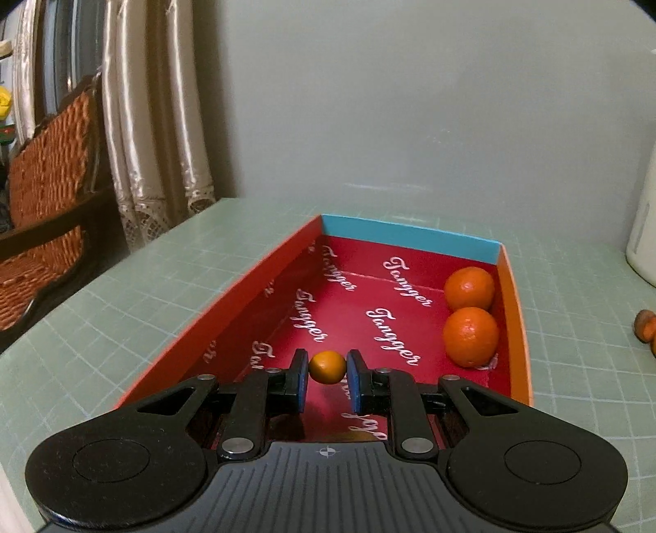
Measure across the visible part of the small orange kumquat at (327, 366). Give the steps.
True size ~ 1.6 cm
Endpoints: (327, 350), (327, 384)
Size in the image = 384 - 350 = 34 px
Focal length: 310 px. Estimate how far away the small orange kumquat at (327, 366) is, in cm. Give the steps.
Depth = focal length * true size / size in the image = 310 * 1.6 / 34 = 14.6 cm
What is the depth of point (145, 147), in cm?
46.2
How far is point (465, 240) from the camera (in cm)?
23.4
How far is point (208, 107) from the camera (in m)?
0.519
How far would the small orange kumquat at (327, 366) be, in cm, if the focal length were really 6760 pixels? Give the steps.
Depth = focal length * true size / size in the image = 6760 * 1.6 / 34 = 318.1 cm
